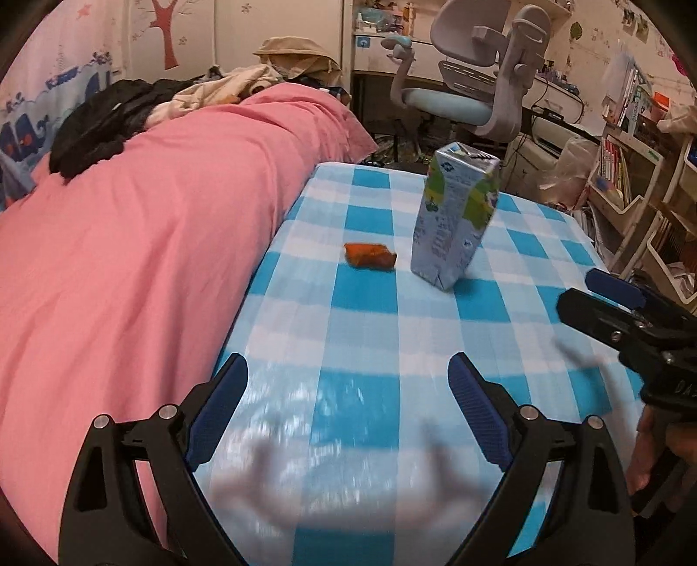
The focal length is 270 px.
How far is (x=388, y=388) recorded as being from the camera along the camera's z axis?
0.552ft

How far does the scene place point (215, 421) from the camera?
0.241 feet

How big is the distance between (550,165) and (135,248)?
126.4 centimetres

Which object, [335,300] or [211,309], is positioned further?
[335,300]

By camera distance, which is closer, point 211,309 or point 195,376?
point 195,376

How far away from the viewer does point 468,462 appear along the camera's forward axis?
130 mm

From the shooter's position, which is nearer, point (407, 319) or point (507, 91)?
point (407, 319)

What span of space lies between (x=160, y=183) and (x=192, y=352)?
26.2cm

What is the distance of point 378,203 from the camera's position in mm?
330

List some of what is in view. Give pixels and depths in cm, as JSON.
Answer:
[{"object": "grey desk chair", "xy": [471, 87], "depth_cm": 53.7}, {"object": "bed", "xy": [144, 227], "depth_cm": 20.1}, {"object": "tall drink carton", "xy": [455, 218], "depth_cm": 19.9}, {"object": "small orange wrapper", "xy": [369, 255], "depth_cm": 24.2}]

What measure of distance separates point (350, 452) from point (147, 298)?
0.518 ft

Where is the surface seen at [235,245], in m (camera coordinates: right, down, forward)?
(-0.087, -0.030, 0.196)

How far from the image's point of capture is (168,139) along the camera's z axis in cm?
40.3

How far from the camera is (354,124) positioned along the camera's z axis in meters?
0.645

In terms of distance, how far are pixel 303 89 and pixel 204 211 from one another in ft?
1.988

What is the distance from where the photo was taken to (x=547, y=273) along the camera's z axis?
0.866ft

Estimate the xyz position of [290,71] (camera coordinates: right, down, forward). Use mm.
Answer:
(-218, -815, 780)

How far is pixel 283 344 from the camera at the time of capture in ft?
0.608
